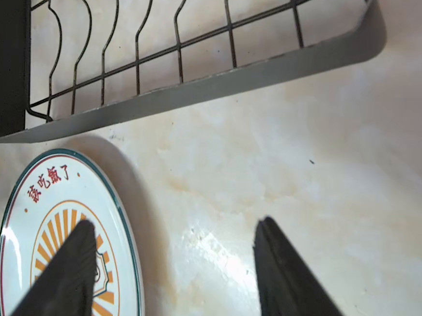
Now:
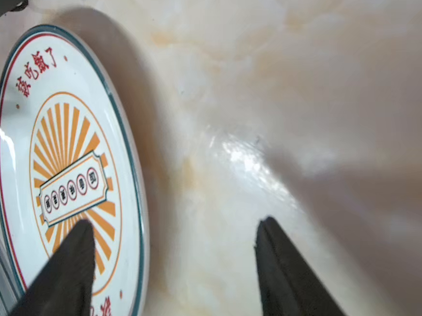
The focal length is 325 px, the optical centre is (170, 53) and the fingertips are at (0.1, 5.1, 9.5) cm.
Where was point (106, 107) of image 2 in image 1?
[113, 216]
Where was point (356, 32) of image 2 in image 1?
[305, 212]
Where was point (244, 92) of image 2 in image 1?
[238, 237]
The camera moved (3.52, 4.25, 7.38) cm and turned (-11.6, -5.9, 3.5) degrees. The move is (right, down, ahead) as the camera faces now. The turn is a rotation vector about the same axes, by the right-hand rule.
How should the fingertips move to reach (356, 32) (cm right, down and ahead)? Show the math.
Match in image 1: (305, 212)
Lens distortion: small, but non-square pixels can throw off triangulation
Estimated depth ≈ 9.6 cm
Right of the camera = (x - centre x) · depth / focal length = (356 - 170) · 9.6 / 325 = 5.5 cm
Down from the camera = (y - centre y) · depth / focal length = (32 - 53) · 9.6 / 325 = -0.6 cm
From the fingertips = (right, down, depth) - fingertips = (5.5, -0.6, 9.6) - (0.1, 5.1, 9.5) = (5.4, -5.7, 0.1) cm
Between the fingers? no
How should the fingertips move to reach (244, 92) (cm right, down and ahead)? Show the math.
Match in image 1: (238, 237)
Lens distortion: small, but non-square pixels can throw off triangulation
Estimated depth ≈ 12.3 cm
Right of the camera = (x - centre x) · depth / focal length = (244 - 170) · 12.3 / 325 = 2.8 cm
Down from the camera = (y - centre y) · depth / focal length = (92 - 53) · 12.3 / 325 = 1.5 cm
From the fingertips = (right, down, depth) - fingertips = (2.8, 1.5, 12.3) - (0.1, 5.1, 9.5) = (2.7, -3.6, 2.8) cm
Between the fingers? no
